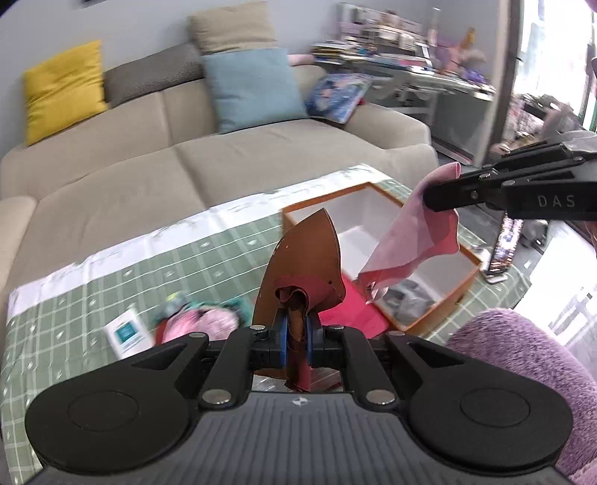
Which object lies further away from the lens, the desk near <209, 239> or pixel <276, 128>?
pixel <276, 128>
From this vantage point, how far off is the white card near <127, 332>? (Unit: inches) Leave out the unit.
14.9
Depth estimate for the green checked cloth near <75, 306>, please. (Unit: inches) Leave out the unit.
16.9
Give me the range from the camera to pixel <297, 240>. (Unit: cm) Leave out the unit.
15.5
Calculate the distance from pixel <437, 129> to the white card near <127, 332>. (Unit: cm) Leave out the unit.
251.1
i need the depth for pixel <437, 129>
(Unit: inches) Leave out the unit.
80.3
